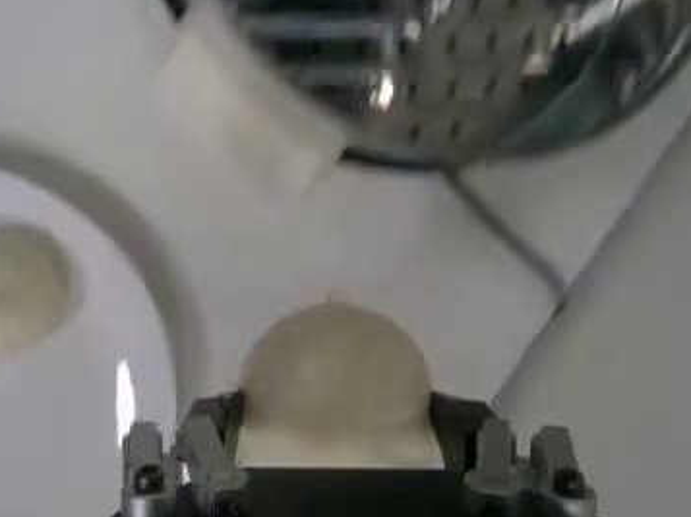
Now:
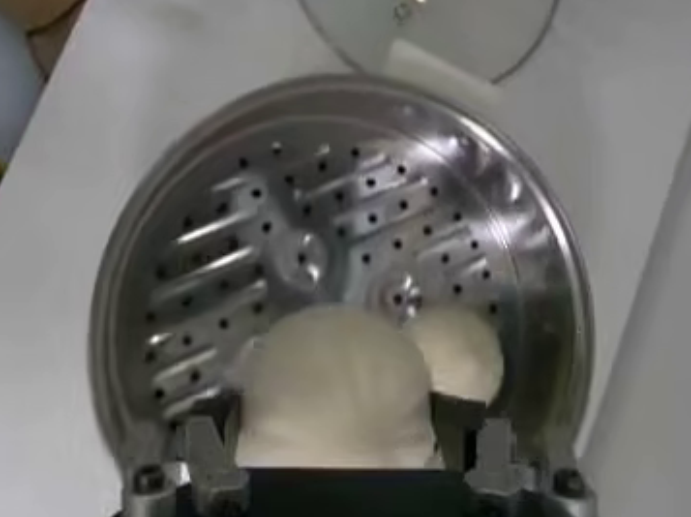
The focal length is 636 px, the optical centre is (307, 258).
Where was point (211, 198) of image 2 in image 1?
out of view
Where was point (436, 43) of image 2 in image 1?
out of view
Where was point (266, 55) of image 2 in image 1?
out of view
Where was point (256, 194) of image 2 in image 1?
out of view
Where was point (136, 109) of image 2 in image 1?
out of view
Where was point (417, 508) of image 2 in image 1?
on the gripper
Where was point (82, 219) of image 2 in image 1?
out of view
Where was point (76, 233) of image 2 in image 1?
out of view
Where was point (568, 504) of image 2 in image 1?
on the gripper
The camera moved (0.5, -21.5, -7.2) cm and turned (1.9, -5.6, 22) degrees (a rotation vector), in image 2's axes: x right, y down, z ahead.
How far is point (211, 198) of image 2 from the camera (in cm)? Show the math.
In image 1: out of view, so can't triangulate
Depth ~ 41.0 cm
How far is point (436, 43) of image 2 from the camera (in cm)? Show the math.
In image 1: out of view, so can't triangulate
Depth ~ 60.3 cm
